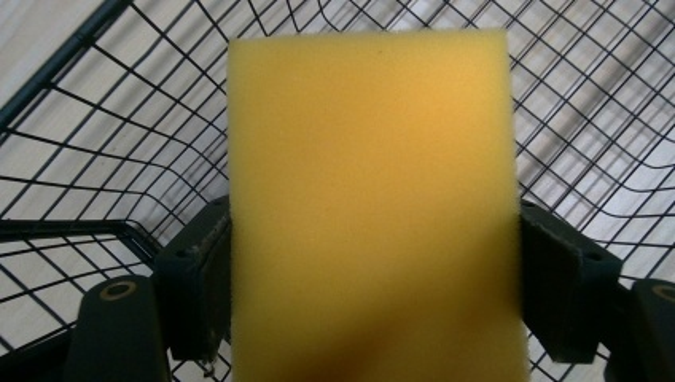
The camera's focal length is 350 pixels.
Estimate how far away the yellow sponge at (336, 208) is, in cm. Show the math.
True span ≈ 6.7 cm
Edges: (232, 210), (516, 205)
Span in the image = √((516 − 232)² + (210 − 205)²) = 284 px
Distance = focal length × true span / span in the image = 350 × 6.7 / 284 = 8.3 cm
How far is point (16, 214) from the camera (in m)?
0.15
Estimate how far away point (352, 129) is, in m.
0.08
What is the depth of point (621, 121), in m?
0.14
